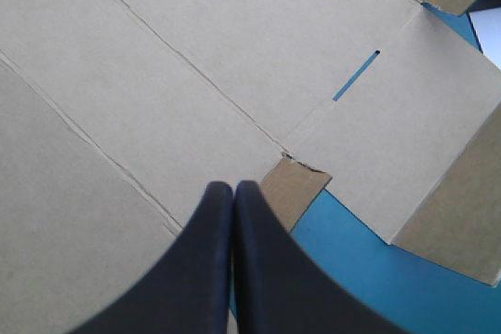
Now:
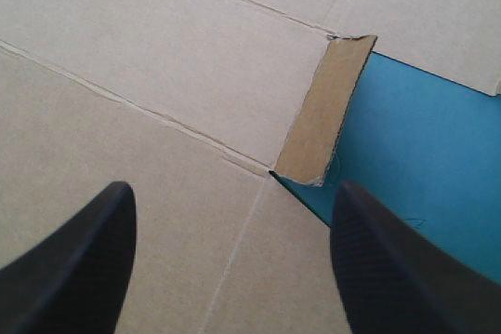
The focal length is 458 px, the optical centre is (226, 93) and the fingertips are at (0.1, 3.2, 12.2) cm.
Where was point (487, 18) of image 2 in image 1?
[400, 183]
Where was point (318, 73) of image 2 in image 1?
[267, 180]
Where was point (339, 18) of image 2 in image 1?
[296, 141]
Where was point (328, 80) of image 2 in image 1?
[278, 192]
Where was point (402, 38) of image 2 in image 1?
[337, 176]
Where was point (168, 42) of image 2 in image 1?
[151, 107]
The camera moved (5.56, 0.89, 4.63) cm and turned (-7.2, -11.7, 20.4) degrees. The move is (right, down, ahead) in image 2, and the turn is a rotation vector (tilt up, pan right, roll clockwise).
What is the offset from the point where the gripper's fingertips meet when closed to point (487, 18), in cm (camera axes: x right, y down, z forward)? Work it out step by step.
Match in image 1: (400, 183)
Lens distortion: small
With the camera's turn undone = (400, 183) rotated by (7.2, 11.7, -20.4) degrees = (527, 42)
Shift in x = 527 - 487 = 40 px
Pixels from centre = 527 - 226 = 301 px
Depth = (focal length * move right - pixels from centre * move ahead) / shift = (458 * 5.56 - 301 * 4.63) / 40 = (2546.48 - 1393.63) / 40 = 1152.85 / 40 = 28.8 cm
Right of the camera = (x - centre x) * depth / focal length = (487 - 226) * 28.8 / 458 = 16.4 cm
Down from the camera = (y - centre y) * depth / focal length = (18 - 93) * 28.8 / 458 = -4.7 cm
From the fingertips = (right, down, depth) - fingertips = (16.4, -4.7, 28.8) - (0.1, 3.2, 12.2) = (16.3, -7.9, 16.6) cm
Between the fingers? no
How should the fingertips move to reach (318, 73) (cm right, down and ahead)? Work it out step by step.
Match in image 1: (267, 180)
Lens distortion: small
With the camera's turn undone = (267, 180) rotated by (7.2, 11.7, -20.4) degrees = (380, 88)
Shift in x = 380 - 318 = 62 px
Pixels from centre = 380 - 226 = 154 px
Depth = (focal length * move right - pixels from centre * move ahead) / shift = (458 * 5.56 - 154 * 4.63) / 62 = (2546.48 - 713.02) / 62 = 1833.46 / 62 = 29.6 cm
Right of the camera = (x - centre x) * depth / focal length = (318 - 226) * 29.6 / 458 = 5.9 cm
Down from the camera = (y - centre y) * depth / focal length = (73 - 93) * 29.6 / 458 = -1.3 cm
From the fingertips = (right, down, depth) - fingertips = (5.9, -1.3, 29.6) - (0.1, 3.2, 12.2) = (5.8, -4.5, 17.4) cm
Between the fingers? no
